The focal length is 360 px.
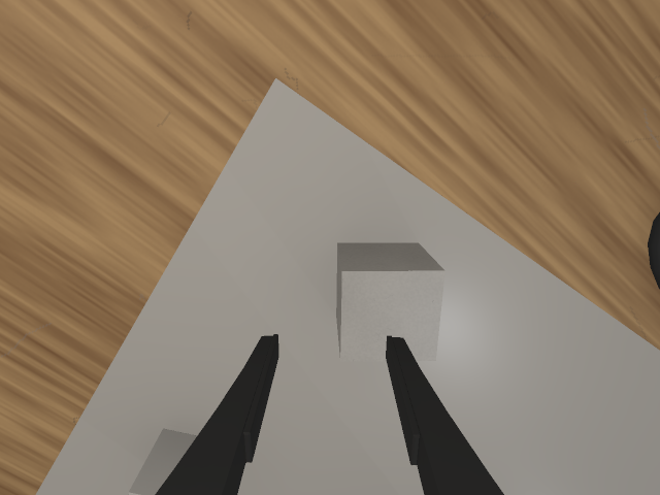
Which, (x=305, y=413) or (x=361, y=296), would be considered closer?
(x=361, y=296)

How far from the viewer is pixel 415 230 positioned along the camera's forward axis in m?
0.130

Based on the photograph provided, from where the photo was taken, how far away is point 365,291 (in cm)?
10.5

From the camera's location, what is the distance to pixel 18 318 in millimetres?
136

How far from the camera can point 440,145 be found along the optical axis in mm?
122

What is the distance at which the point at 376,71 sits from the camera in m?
0.115

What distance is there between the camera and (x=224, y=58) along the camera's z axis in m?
0.113

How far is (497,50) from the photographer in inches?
4.51

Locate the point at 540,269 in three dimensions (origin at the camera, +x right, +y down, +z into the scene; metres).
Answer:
(0.078, 0.008, 0.136)

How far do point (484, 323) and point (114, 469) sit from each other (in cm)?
16.7

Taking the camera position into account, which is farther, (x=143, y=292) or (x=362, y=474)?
(x=362, y=474)

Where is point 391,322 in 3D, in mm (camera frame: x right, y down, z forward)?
(18, 22, 108)

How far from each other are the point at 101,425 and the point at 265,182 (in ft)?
0.402

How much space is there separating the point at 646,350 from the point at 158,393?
0.197m

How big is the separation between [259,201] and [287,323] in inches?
1.87

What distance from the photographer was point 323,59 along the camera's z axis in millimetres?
114

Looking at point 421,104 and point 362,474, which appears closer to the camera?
point 421,104

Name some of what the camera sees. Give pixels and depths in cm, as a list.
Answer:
- block (387, 299): 10.5 cm
